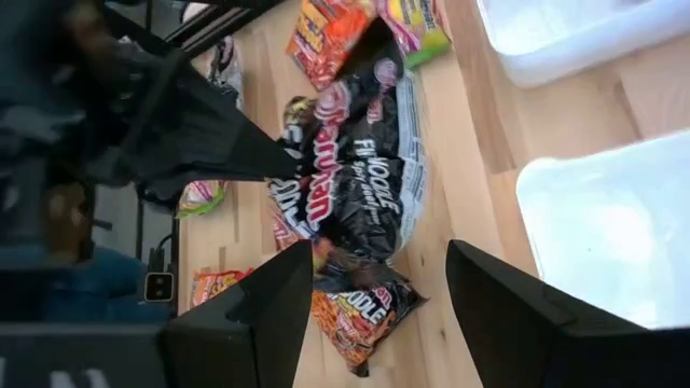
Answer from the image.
sideways offset the red-orange glossy Spicy Chicken packet at [334, 21] vs gripper
I need it in centimeters. Spell it out.
Three centimetres left.
Find the gripper-frame vertical offset from the pointing axis to the red-orange glossy Spicy Chicken packet at [334, 21]. I need it in centimeters. Spell it out.
Eleven centimetres up.
If the hand keeps moving straight where it points, how far until the fingertips are level with the red-orange glossy Spicy Chicken packet at [334, 21] (centimeters)? Spell it out.
Thirty-eight centimetres.
